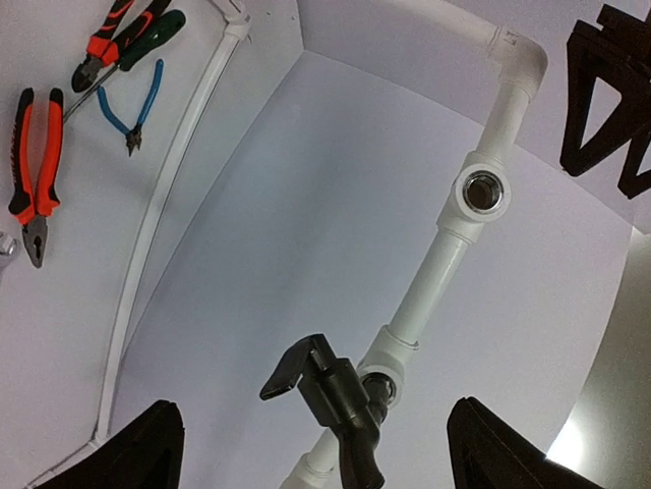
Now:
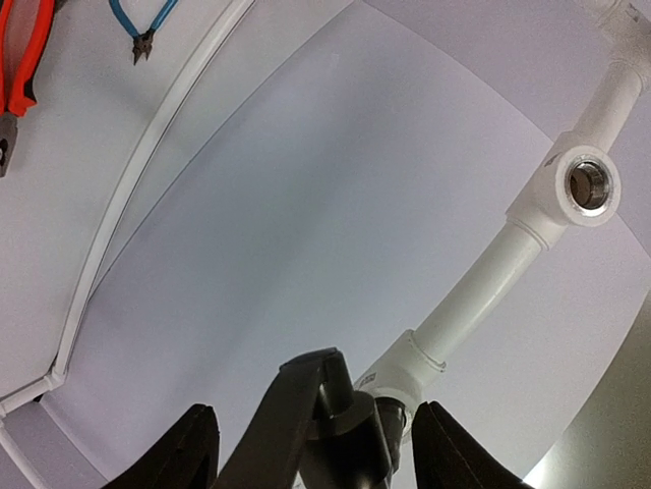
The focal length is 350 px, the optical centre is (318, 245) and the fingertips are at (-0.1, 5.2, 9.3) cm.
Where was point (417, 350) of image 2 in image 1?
[392, 338]
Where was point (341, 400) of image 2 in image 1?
[327, 358]
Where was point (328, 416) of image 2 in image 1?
[321, 368]
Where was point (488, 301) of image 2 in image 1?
[437, 290]
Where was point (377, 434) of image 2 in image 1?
[355, 378]
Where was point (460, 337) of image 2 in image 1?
[423, 321]
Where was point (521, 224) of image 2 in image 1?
[447, 230]
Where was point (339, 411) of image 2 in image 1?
[326, 365]
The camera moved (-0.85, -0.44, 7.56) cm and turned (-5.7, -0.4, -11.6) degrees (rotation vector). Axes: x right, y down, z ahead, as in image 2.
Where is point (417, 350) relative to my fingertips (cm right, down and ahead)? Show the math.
In image 1: (392, 338)
Lens distortion: too large to triangulate
Depth by eye ≈ 18.0 cm
Right of the camera ≈ 5.4 cm
Down from the camera ≈ 5.8 cm
From the fingertips = (right, down, depth) - fingertips = (5.4, 5.8, 18.0) - (-0.1, 5.2, 9.3) = (5.5, 0.6, 8.7) cm
If I closed now, would that point be between the fingertips? no
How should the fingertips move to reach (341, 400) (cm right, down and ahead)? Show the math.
In image 1: (327, 358)
Lens distortion: small
Corrected for the turn = (327, 358) rotated by (5.7, 0.4, 11.6) degrees = (310, 321)
Shift in y = 321 - 400 = -79 px
Pixels from centre = 321 - 245 = 76 px
Depth = (focal length × move down - pixels from centre × move ahead) / shift = (350 × (-0.44) - 76 × 7.56) / (-79) = (-154 - 574.56) / (-79) = -728.56 / (-79) = 9.2 cm
Right of the camera ≈ 0.6 cm
Down from the camera ≈ 4.4 cm
From the fingertips = (right, down, depth) - fingertips = (0.6, 4.4, 9.2) - (-0.1, 5.2, 9.3) = (0.7, -0.8, -0.1) cm
If I closed now, would that point be between the fingertips? yes
